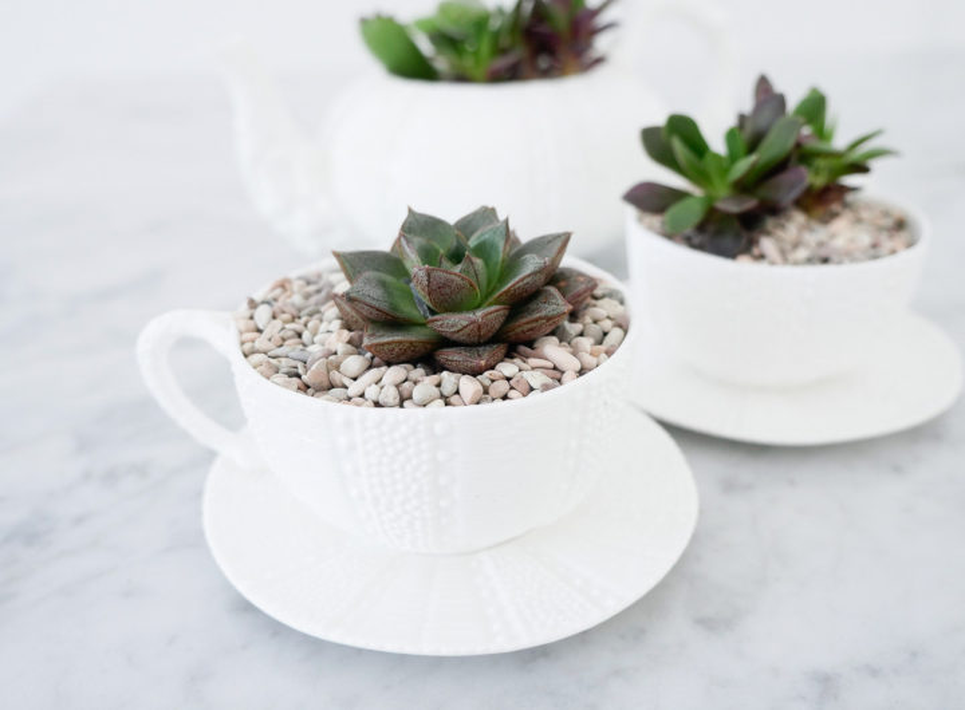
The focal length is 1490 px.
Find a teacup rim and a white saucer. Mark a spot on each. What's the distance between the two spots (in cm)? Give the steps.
Teacup rim: pixel (434, 413), depth ~ 36.7 cm
White saucer: pixel (461, 584), depth ~ 39.6 cm
Difference across the image ~ 4.7 cm
Depth difference = 39.6 - 36.7 = 2.9 cm
Total distance = sqrt(difference across the image**2 + depth difference**2) = sqrt(4.7**2 + 2.9**2) = 5.5 cm
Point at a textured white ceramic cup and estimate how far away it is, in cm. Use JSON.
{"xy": [404, 448], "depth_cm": 37.2}
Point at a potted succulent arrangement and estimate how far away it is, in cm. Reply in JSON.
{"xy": [420, 381], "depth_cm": 38.7}
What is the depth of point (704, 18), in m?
0.609
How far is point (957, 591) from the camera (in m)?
0.407
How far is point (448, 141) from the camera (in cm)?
54.4
